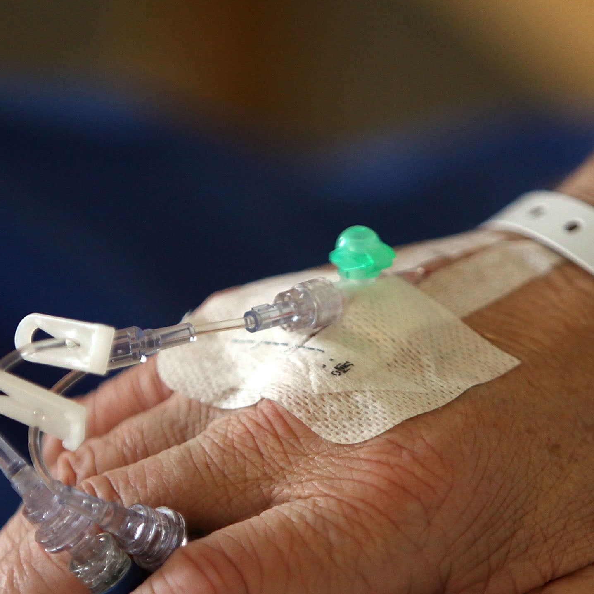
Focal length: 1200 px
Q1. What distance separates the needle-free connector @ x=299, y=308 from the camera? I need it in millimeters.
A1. 221 millimeters.

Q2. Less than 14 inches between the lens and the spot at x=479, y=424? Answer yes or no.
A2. Yes.

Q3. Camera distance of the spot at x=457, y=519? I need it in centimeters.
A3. 21.3 centimeters.

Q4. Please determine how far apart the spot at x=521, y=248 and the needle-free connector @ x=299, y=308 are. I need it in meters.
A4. 0.060 meters.

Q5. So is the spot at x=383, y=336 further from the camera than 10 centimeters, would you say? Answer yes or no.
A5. Yes.

